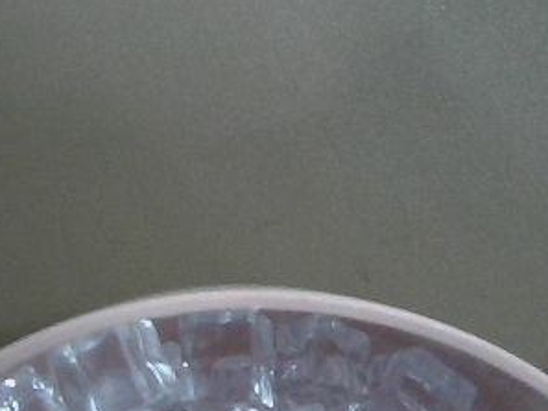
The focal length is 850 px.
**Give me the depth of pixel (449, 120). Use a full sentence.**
The z-distance from the camera to pixel (449, 120) is 25.6 cm.

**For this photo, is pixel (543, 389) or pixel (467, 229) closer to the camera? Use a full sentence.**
Checking pixel (543, 389) against pixel (467, 229), the one with less depth is pixel (543, 389).

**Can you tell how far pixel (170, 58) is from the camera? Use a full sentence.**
The scene depth at pixel (170, 58) is 24.6 cm.

